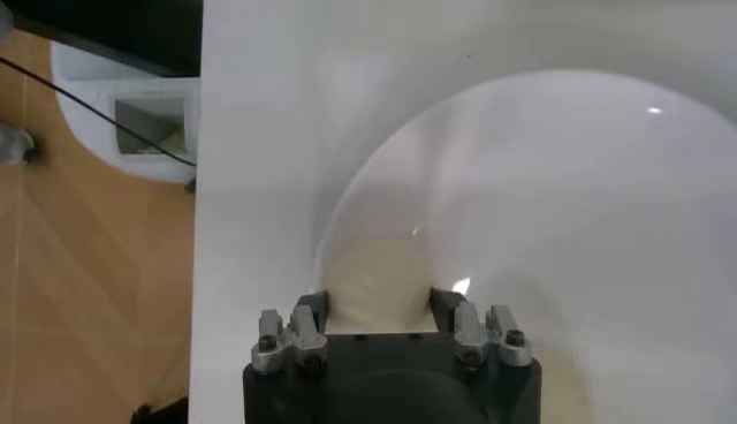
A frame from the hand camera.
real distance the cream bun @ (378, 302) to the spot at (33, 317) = 139 cm
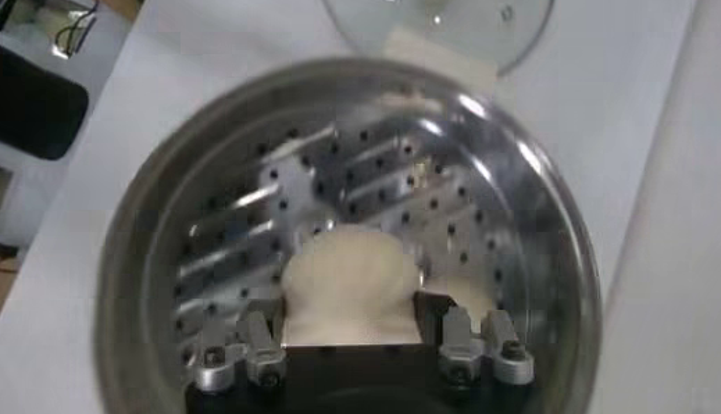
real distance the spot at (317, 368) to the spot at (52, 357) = 41 cm
